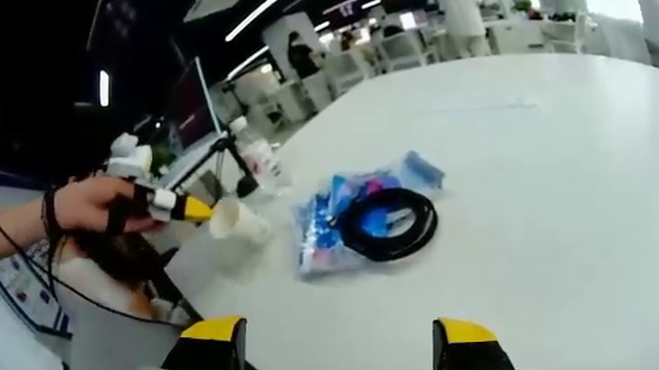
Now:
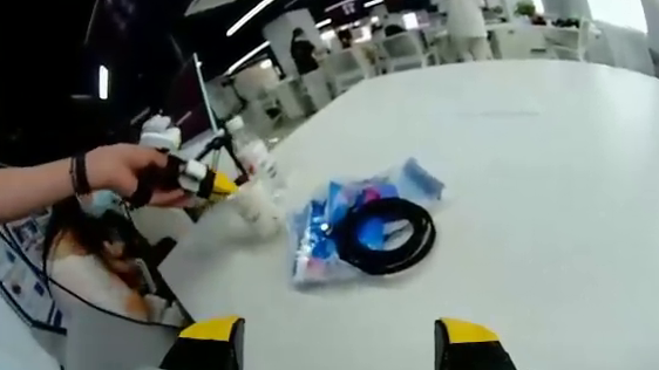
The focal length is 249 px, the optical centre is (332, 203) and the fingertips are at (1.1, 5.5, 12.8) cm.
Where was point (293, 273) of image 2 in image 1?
[300, 263]
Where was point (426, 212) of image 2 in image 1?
[428, 200]
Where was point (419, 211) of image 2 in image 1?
[421, 199]
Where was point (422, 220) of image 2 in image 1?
[424, 208]
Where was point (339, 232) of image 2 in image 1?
[343, 222]
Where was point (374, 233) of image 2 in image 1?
[378, 222]
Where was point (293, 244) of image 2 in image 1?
[298, 237]
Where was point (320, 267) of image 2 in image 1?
[326, 256]
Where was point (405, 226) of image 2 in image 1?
[407, 214]
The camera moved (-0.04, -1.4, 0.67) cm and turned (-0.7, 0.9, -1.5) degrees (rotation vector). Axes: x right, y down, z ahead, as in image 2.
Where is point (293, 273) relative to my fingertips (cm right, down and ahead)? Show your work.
Same point in image 1: (300, 263)
Lens distortion: small
Corrected for the turn = (300, 263) rotated by (0.7, -0.9, 1.5) degrees = (295, 259)
Disparity in y = 259 - 273 = -14 px
Pixels from centre = 259 - 203 = 56 px
Depth = (focal length × move down - pixels from centre × move ahead) / disparity = (249 × (-1.4) - 56 × 0.67) / (-14) = (-348.6 - 37.52) / (-14) = -386.12 / (-14) = 27.6 cm
Right of the camera ≈ -4.5 cm
Down from the camera ≈ 8.1 cm
From the fingertips = (right, down, depth) - fingertips = (-4.5, 8.1, 27.6) - (1.1, 5.5, 12.8) = (-5.6, 2.6, 14.8) cm
Is that point where the fingertips would close? no
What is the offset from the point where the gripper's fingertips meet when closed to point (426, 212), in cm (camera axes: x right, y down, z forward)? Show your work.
Same point in image 1: (428, 200)
Lens distortion: small
Corrected for the turn = (428, 200) rotated by (0.7, -0.9, 1.5) degrees = (424, 199)
Disparity in y = 199 - 212 = -13 px
Pixels from centre = 199 - 203 = -4 px
Depth = (focal length × move down - pixels from centre × move ahead) / disparity = (249 × (-1.4) - (-4) × 0.67) / (-13) = (-348.6 - (-2.68)) / (-13) = -345.92 / (-13) = 26.6 cm
Right of the camera ≈ 10.5 cm
Down from the camera ≈ 1.0 cm
From the fingertips = (right, down, depth) - fingertips = (10.5, 1.0, 26.6) - (1.1, 5.5, 12.8) = (9.4, -4.5, 13.8) cm
Is that point where the fingertips would close? no
